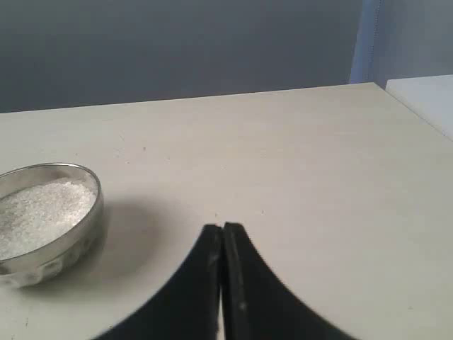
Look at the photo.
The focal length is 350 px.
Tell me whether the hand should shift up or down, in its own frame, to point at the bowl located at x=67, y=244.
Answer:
down
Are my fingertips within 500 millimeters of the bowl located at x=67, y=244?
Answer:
yes
